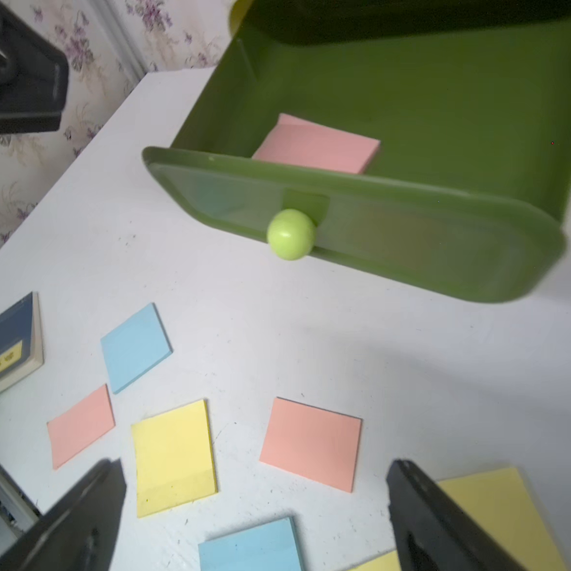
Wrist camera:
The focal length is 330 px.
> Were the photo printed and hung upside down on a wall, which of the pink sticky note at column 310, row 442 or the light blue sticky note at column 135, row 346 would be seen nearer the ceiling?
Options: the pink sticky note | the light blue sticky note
the pink sticky note
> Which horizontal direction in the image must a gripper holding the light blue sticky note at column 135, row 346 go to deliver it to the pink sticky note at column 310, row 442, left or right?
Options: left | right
right
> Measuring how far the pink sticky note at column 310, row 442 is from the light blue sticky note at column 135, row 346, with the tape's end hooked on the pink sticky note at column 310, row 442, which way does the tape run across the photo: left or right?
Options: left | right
left
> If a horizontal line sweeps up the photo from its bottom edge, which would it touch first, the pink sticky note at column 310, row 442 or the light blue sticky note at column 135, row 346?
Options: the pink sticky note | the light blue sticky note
the pink sticky note
